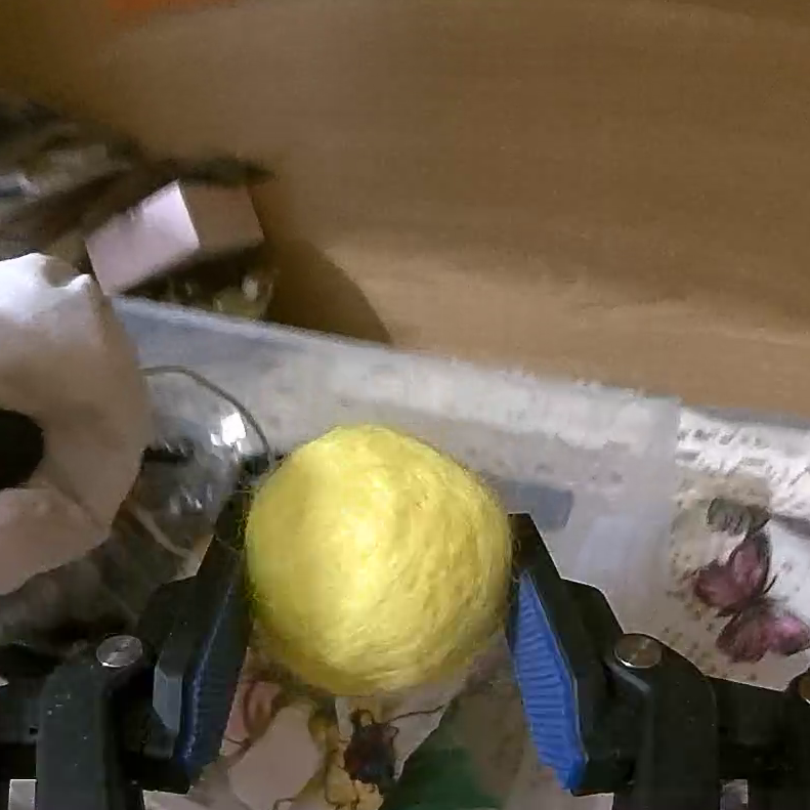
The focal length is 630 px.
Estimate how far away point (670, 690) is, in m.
0.066
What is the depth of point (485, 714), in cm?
17.8
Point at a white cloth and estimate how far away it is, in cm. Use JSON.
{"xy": [29, 339], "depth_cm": 13.3}
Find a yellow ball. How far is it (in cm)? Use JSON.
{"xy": [376, 547], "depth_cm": 9.1}
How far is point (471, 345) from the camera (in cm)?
36.4
